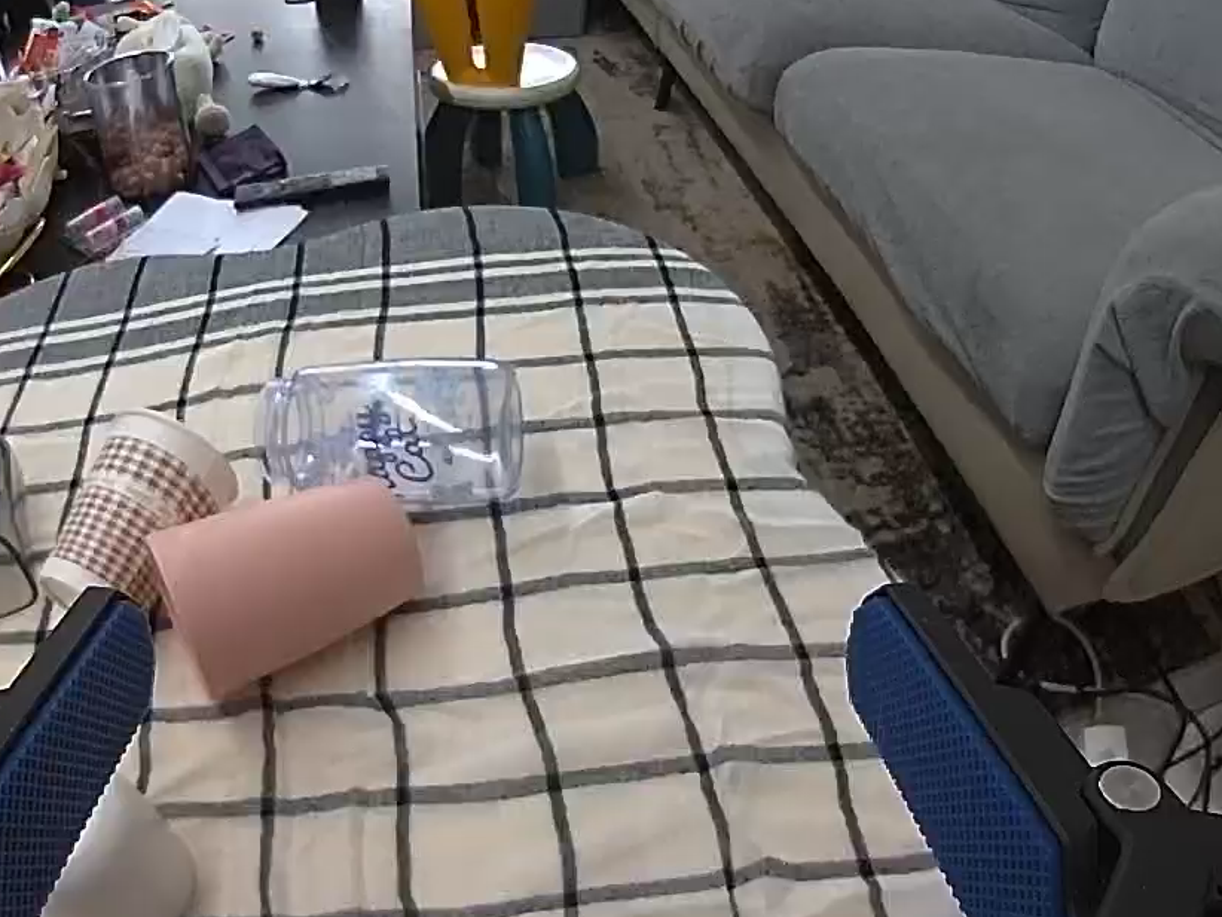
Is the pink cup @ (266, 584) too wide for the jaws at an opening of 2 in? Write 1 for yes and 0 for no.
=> 1
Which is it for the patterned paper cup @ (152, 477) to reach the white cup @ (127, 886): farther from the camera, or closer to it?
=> Closer
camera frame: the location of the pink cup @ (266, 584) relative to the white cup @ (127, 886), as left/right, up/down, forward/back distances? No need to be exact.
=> Right: 2 in, up: 4 in, forward: 3 in
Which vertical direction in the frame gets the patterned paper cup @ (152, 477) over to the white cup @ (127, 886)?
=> Down
